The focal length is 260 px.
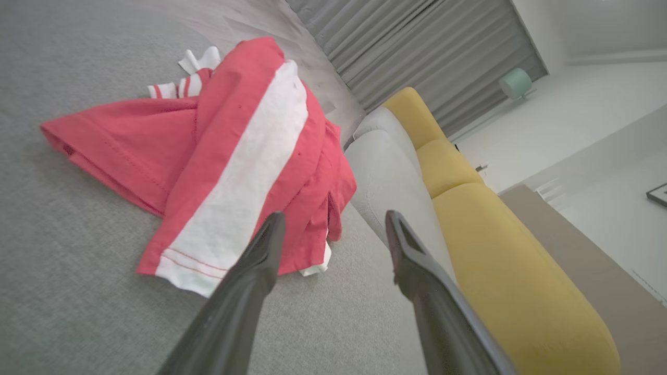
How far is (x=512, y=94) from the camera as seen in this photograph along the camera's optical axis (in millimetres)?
2728

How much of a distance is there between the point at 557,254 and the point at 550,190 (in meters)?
0.71

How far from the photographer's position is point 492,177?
2.01m

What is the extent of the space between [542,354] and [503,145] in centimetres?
215.3

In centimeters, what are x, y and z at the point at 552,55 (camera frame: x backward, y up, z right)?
(-287.3, 170.6, 258.8)

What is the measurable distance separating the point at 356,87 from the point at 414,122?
1.19m

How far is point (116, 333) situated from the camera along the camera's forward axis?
0.12 m

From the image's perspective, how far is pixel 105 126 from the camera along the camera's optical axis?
0.448ft

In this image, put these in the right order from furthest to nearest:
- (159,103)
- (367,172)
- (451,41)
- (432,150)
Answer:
(451,41) > (432,150) > (367,172) > (159,103)

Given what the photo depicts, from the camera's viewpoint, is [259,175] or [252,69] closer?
[259,175]

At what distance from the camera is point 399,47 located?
125.37 inches

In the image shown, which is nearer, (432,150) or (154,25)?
(154,25)

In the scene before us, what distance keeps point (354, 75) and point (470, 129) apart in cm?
166.5

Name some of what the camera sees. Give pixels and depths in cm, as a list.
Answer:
- garment (224, 157): 16.5 cm

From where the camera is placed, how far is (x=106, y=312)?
11.8 cm

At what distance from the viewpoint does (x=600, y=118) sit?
1.72 m

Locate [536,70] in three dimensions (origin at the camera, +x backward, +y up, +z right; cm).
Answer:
(-302.1, 159.6, 249.5)

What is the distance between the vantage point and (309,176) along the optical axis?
0.633ft
